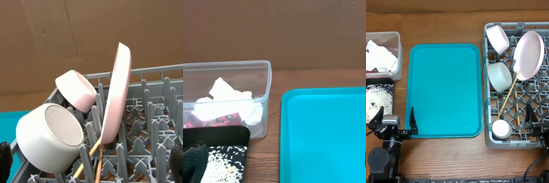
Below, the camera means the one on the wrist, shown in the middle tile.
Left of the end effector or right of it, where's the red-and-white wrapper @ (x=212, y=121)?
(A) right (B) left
(B) left
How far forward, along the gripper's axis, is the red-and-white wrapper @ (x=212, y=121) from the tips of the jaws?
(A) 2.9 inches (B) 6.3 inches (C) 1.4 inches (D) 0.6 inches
(B) 6.3 inches
